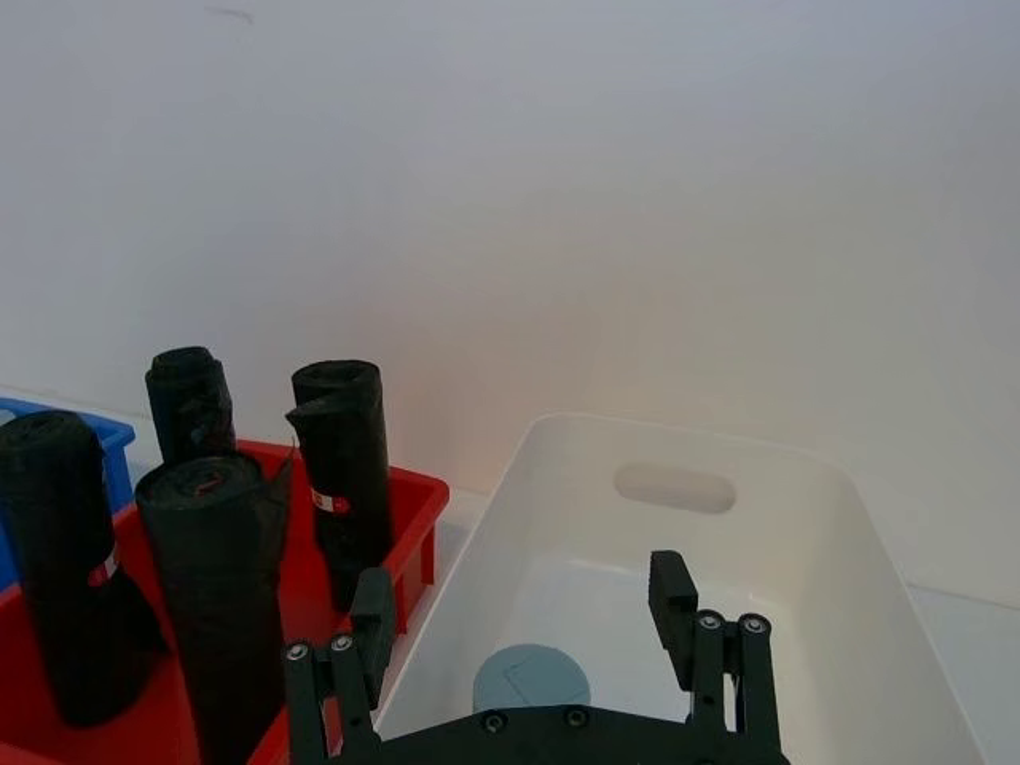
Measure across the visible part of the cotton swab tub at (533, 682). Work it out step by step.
Physical size ≈ 4.7 cm
Edge pixels: (475, 679), (584, 671)
Size in pixels = √((584 - 475)² + (679 - 671)²) = 109 px
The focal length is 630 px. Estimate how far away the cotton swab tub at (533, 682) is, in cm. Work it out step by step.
Depth = focal length × physical size / size in pixels = 630 × 4.7 / 109 = 27.2 cm
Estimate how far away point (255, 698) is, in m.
0.272
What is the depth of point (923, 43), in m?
0.326
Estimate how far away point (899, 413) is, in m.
0.400
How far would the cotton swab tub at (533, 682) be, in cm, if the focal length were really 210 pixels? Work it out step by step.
Depth = focal length × physical size / size in pixels = 210 × 4.7 / 109 = 9.1 cm
